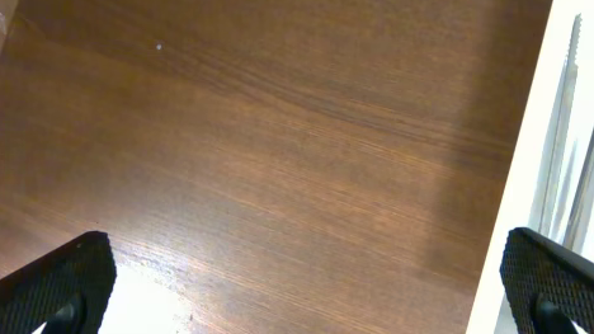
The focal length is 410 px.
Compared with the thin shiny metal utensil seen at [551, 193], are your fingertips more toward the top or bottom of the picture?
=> bottom
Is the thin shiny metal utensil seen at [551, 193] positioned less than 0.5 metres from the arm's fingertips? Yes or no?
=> yes
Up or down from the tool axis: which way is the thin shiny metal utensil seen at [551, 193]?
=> down
